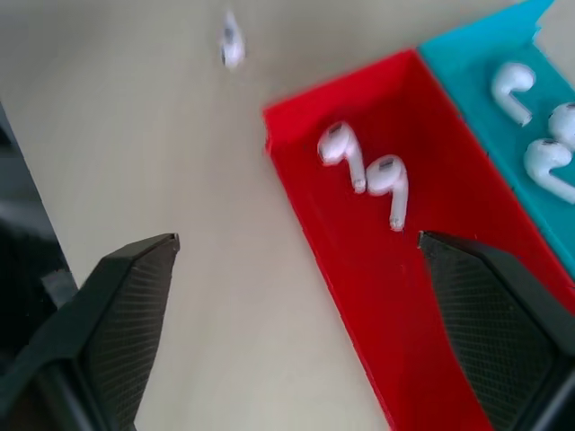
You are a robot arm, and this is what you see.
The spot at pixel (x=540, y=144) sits 19.3 cm from the camera.
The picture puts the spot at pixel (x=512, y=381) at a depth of 6.3 cm.
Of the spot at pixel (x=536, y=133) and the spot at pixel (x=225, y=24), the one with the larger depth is the spot at pixel (x=225, y=24).
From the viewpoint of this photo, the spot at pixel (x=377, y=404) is 17.0 cm away.
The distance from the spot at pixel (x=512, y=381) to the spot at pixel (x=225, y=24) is 26.2 cm.
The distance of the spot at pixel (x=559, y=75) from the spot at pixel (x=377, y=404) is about 22.8 cm.
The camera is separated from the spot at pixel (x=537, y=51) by 22.8 cm.
